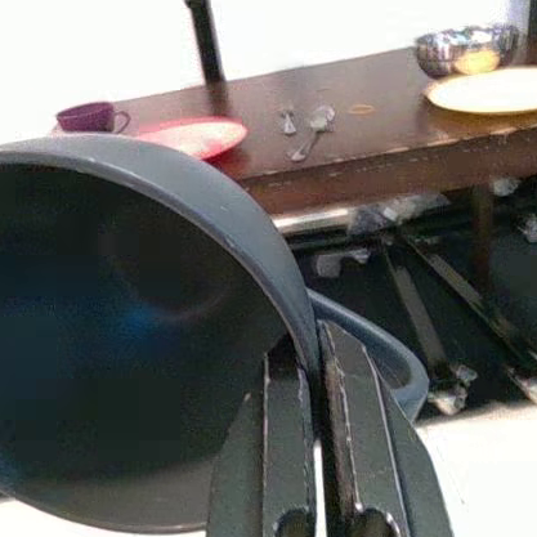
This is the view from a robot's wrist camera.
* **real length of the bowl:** 140mm
